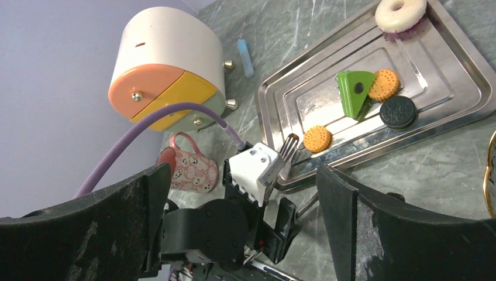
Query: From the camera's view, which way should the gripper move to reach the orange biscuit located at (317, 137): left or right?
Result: Right.
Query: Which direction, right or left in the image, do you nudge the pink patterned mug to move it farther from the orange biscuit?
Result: Left.
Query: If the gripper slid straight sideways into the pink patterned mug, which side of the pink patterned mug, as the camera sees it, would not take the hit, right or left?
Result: Left.
